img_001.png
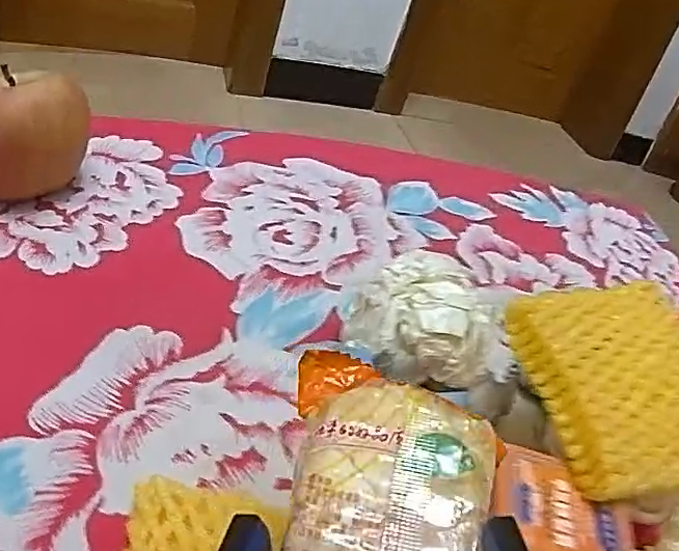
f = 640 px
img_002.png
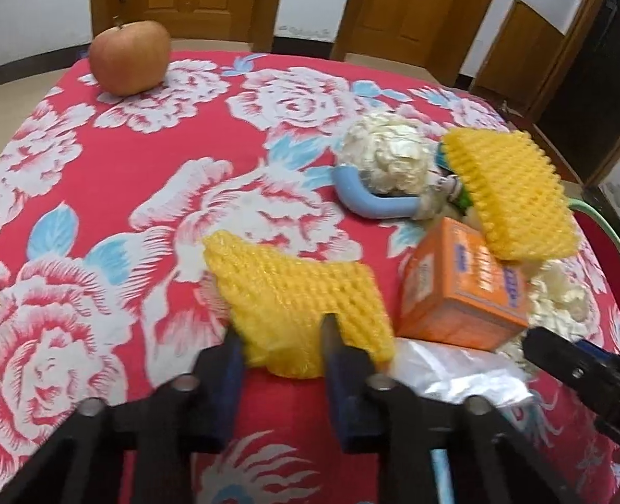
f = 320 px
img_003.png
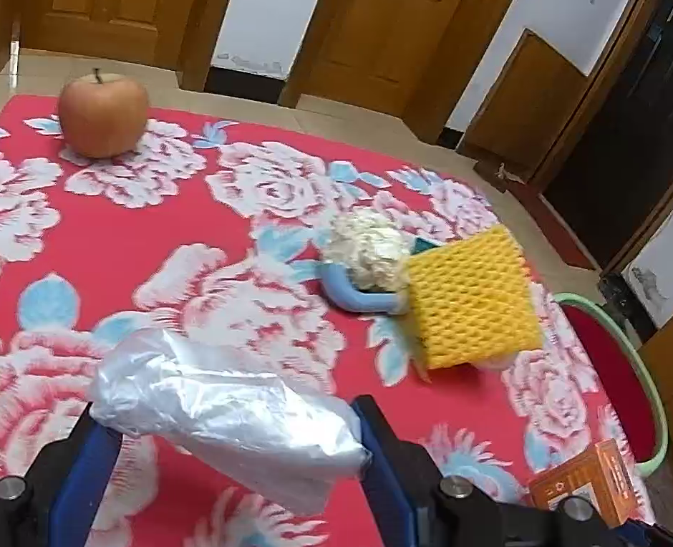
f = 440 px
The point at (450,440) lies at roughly 245 millimeters from the camera.
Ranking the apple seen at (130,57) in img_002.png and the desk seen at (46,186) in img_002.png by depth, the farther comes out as the apple.
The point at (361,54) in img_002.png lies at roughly 1862 millimeters from the camera.
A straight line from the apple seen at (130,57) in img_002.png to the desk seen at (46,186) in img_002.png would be 113 millimeters long.
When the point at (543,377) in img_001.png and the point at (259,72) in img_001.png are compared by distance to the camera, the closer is the point at (543,377) in img_001.png.
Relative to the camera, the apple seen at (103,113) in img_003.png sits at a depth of 253 millimeters.
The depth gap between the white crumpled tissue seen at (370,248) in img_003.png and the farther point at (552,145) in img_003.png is 2397 millimeters.
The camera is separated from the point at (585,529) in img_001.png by 164 millimeters.
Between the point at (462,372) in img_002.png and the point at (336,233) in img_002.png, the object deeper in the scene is the point at (336,233) in img_002.png.
